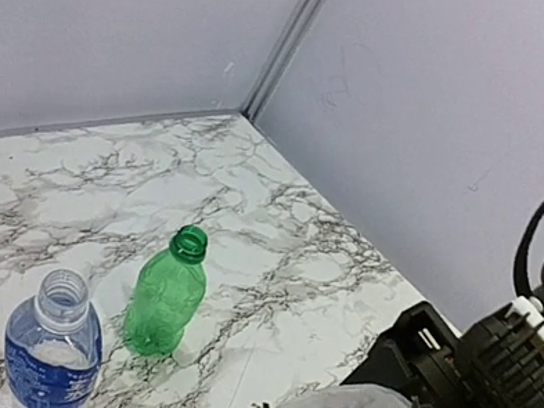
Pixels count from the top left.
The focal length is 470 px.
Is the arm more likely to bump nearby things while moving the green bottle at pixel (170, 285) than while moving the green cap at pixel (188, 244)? yes
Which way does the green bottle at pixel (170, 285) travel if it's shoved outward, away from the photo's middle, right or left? left
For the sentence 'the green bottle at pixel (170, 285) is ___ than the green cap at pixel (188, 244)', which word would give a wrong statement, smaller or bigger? smaller
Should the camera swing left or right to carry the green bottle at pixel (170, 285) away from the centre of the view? right
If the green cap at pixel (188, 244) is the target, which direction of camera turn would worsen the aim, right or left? right
